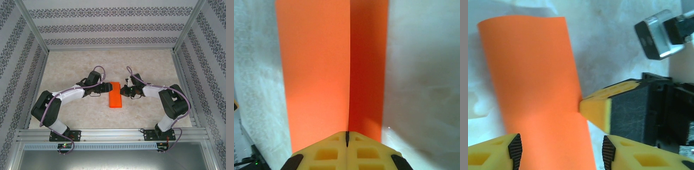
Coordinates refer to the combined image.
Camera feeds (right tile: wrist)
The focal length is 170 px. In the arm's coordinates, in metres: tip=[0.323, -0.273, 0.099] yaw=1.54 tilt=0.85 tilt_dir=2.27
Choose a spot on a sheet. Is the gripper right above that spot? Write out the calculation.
Sheet: at (533, 83)
Going straight down, the gripper lands at: (508, 123)
Gap right in the image ≈ 0.018 m
Gap up in the image ≈ 0.036 m
Image right, in the arm's axes = (cos(yaw), sin(yaw)) = (cos(1.54), sin(1.54)) = (0.031, 1.000)
Image up, in the arm's axes = (-sin(yaw), cos(yaw)) = (-1.000, 0.031)
Move = gap right * image right + gap up * image up = 0.018 * (0.031, 1.000) + 0.036 * (-1.000, 0.031) = (-0.035, 0.019) m
New position = tip + move = (0.323, -0.273) + (-0.035, 0.019) = (0.288, -0.254) m
Distance to move = sqrt((-0.035)^2 + 0.019^2) = 0.040 m
Lined up (within 0.02 m)? 0.040 >= 0.02, so no
